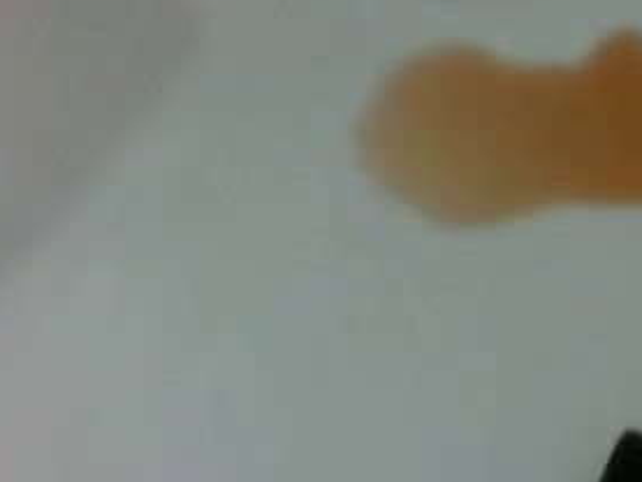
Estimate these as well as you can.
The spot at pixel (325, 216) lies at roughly 31 cm from the camera.
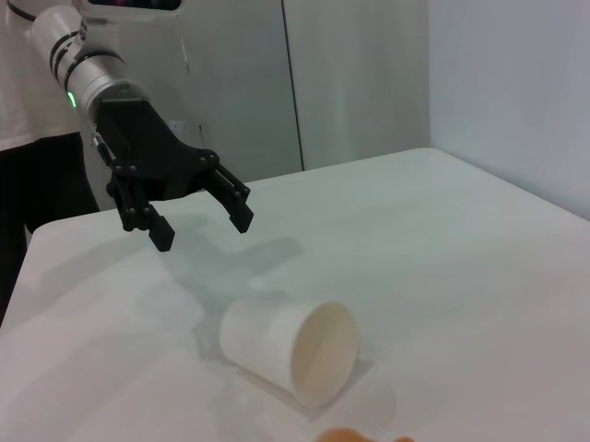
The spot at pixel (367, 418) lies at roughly 38 cm from the camera.
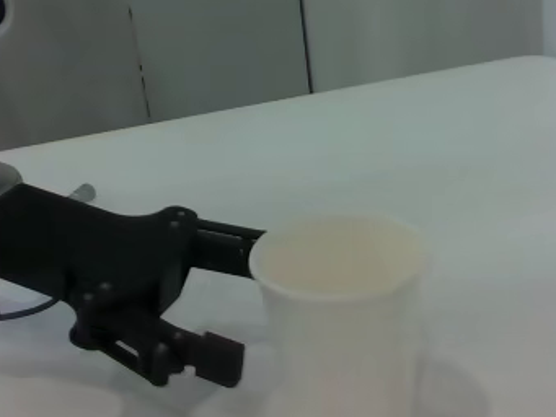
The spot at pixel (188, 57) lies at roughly 176 cm from the camera.
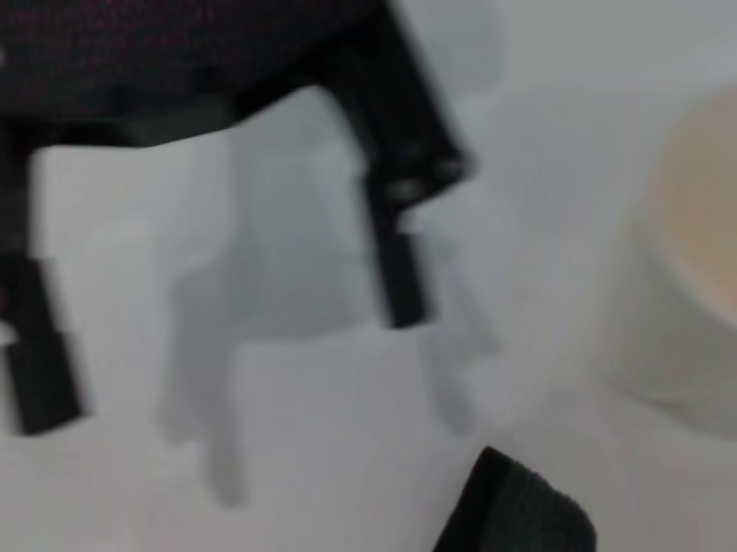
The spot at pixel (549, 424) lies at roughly 23 cm from the camera.
